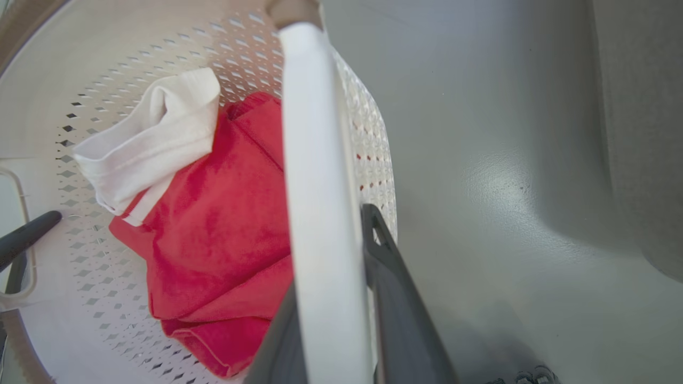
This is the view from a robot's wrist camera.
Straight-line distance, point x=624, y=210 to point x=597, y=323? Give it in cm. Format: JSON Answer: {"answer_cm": 13.0}
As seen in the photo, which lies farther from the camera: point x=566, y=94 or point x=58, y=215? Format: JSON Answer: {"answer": "point x=566, y=94"}
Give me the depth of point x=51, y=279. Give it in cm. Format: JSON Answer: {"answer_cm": 18.9}
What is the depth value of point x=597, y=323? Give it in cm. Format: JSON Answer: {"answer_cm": 28.0}
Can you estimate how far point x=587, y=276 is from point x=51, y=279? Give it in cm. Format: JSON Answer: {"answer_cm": 51.2}
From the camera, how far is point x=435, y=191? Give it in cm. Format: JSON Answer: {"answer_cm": 35.0}
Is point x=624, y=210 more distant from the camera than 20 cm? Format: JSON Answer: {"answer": true}
